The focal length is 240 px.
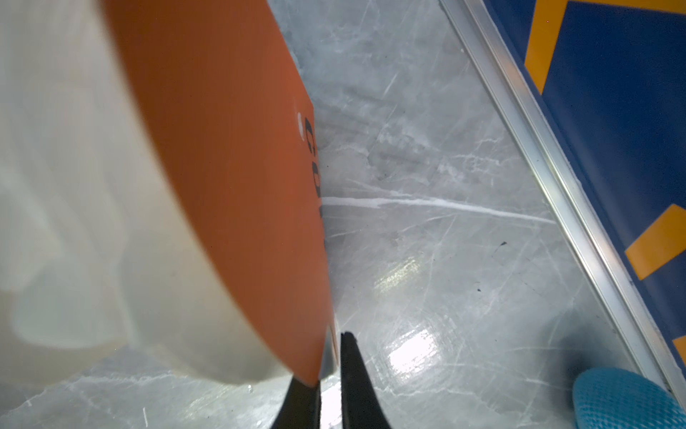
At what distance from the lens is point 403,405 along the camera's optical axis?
0.501ft

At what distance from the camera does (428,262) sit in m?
0.150

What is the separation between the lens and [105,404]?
149mm

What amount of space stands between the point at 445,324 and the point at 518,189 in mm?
91

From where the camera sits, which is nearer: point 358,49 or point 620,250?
point 358,49

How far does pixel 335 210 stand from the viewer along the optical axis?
5.80 inches

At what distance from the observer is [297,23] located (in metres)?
0.143

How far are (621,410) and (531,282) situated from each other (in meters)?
0.063

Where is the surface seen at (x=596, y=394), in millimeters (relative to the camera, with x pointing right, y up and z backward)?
(143, -95, -131)

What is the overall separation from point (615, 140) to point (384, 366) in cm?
21.2

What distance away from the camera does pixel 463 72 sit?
0.147 meters

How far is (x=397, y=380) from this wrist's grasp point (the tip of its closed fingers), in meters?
0.088

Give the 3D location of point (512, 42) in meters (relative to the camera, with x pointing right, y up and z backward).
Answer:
(0.141, 0.124, -0.192)

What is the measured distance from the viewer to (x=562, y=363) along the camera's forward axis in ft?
0.507

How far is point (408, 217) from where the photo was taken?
0.149m

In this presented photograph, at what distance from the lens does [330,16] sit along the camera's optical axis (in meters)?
0.144

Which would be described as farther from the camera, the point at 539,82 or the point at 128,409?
the point at 539,82

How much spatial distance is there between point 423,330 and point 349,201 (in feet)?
0.292

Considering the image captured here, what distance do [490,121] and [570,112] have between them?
0.295ft

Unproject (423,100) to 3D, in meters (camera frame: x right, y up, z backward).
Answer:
(0.054, 0.061, -0.147)

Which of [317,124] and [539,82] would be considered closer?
[317,124]

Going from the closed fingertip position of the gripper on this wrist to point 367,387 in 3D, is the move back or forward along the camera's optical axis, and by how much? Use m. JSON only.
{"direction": "back", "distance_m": 0.027}

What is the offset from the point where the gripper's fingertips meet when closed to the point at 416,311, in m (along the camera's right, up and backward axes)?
(0.052, -0.010, -0.057)

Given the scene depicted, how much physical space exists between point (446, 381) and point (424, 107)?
0.530 ft

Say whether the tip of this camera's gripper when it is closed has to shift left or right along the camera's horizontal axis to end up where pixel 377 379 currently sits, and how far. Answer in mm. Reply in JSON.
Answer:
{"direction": "right", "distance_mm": 28}
